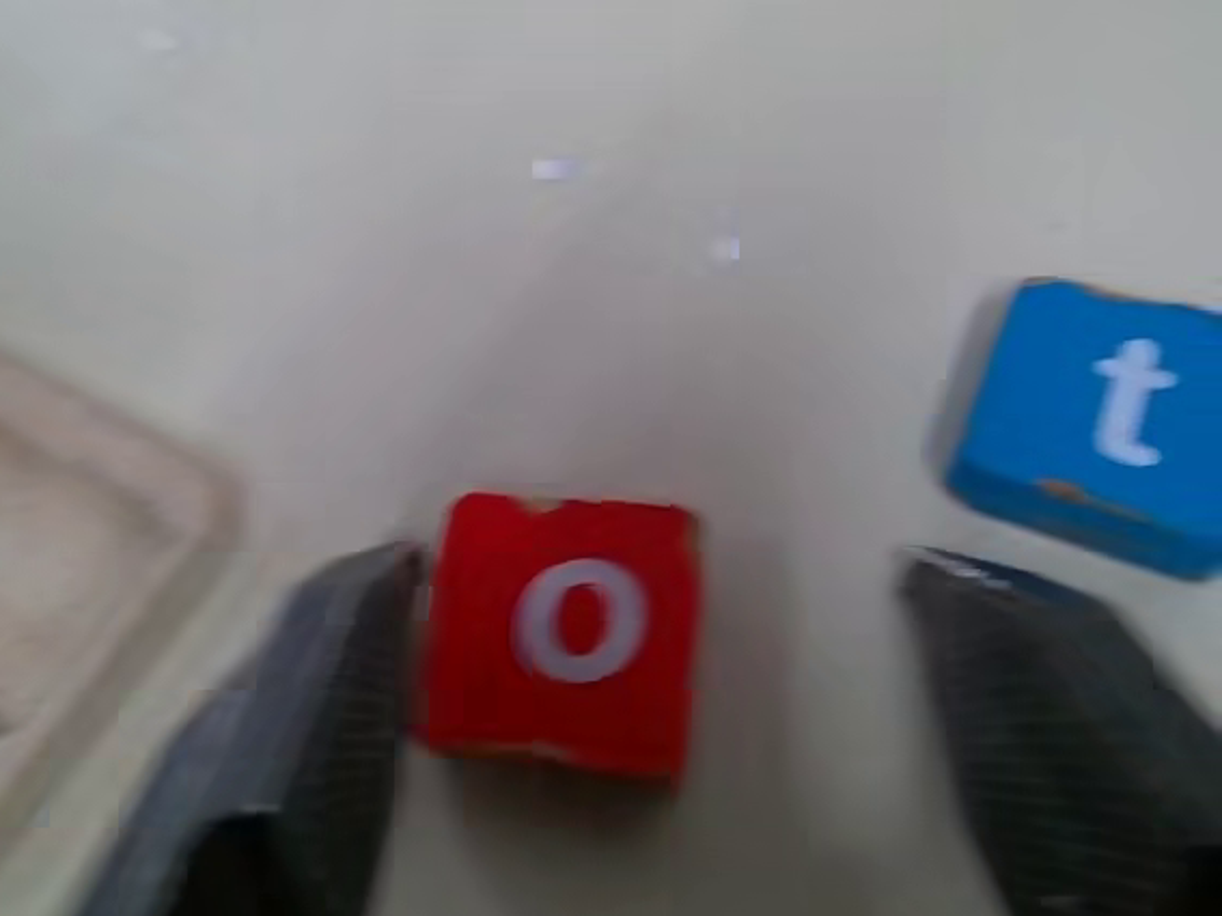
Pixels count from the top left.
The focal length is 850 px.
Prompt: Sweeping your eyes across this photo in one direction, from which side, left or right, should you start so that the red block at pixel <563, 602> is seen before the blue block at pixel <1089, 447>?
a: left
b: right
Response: a

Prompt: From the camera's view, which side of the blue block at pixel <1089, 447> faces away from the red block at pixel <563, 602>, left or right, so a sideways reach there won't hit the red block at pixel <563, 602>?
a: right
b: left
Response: a

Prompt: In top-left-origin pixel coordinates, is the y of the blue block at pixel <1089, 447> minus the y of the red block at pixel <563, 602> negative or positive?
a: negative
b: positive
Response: a

